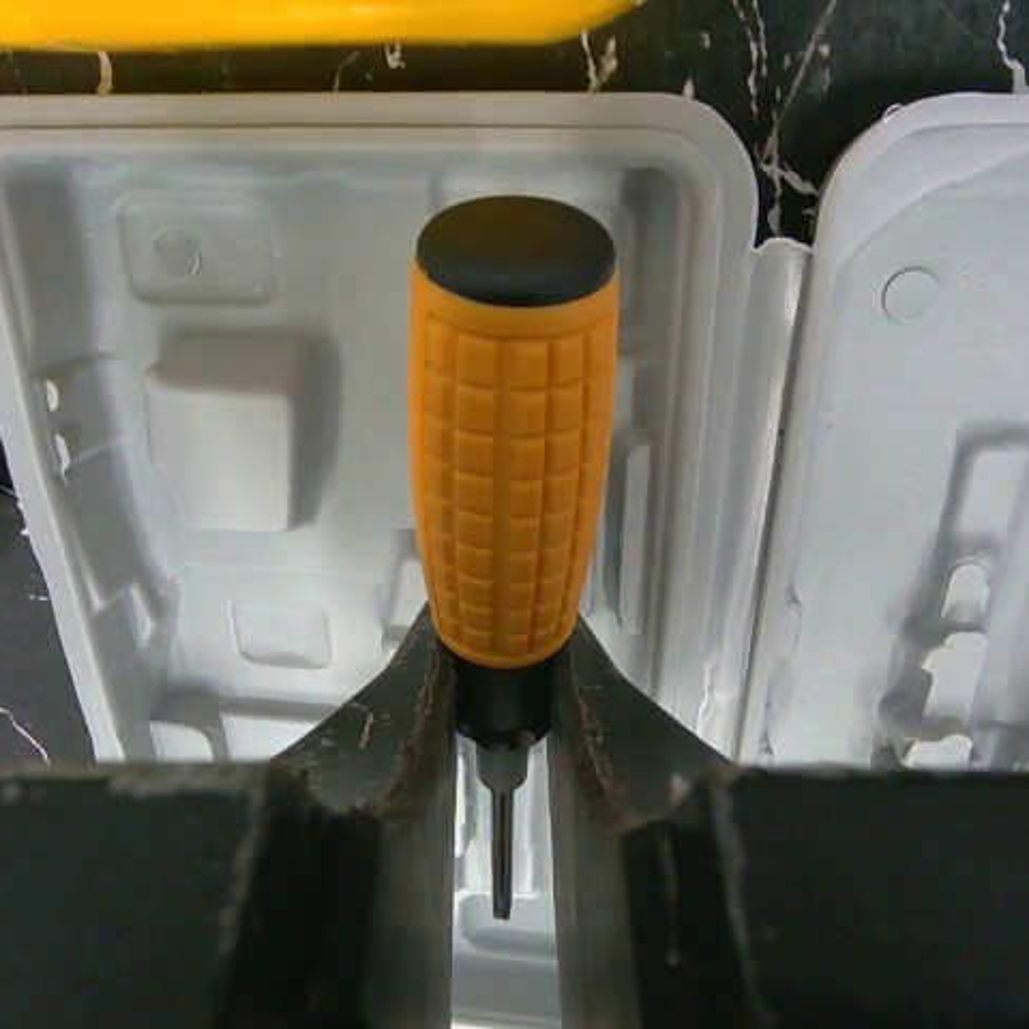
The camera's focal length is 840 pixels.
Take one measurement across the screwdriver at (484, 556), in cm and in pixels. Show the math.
Physical size ≈ 2.0 cm
Opposite edges: (421, 555), (589, 560)
Size in the image = √((589 − 421)² + (560 − 555)²) = 168 px
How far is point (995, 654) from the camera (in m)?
0.151
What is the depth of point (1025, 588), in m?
0.144
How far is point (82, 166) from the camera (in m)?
0.132
